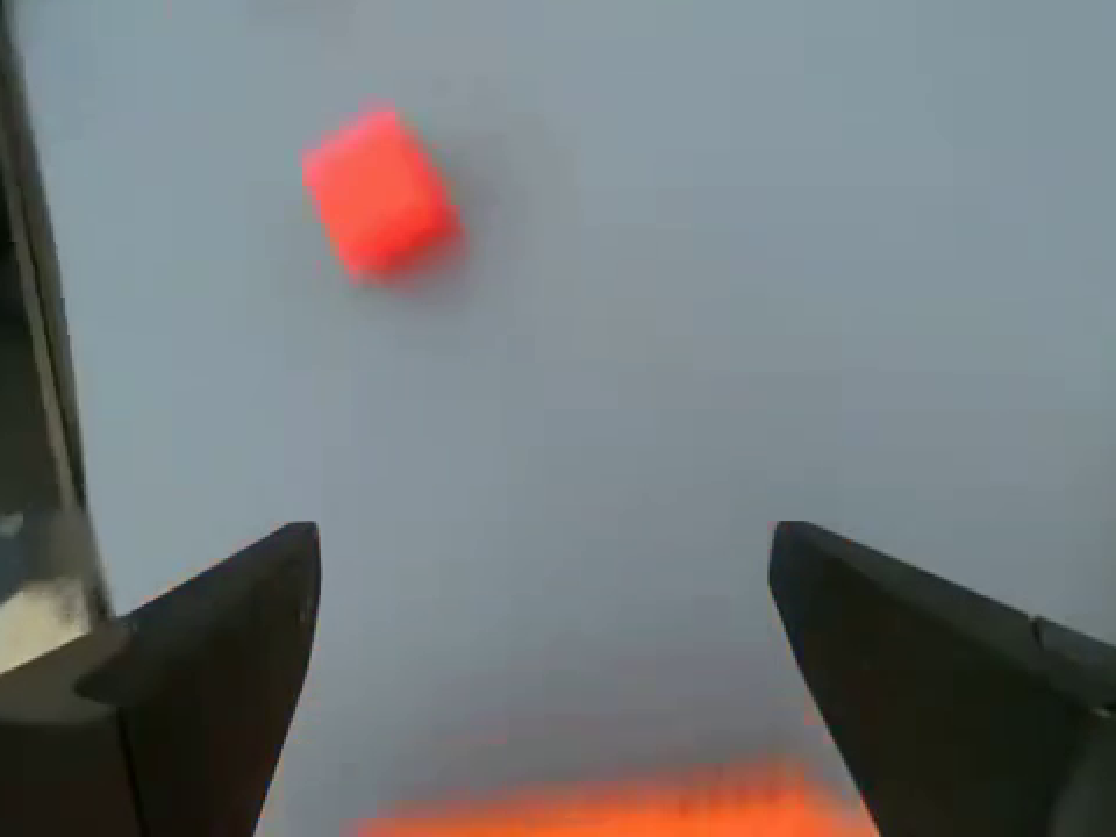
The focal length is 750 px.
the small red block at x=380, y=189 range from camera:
202 mm
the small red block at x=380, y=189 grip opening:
34 mm
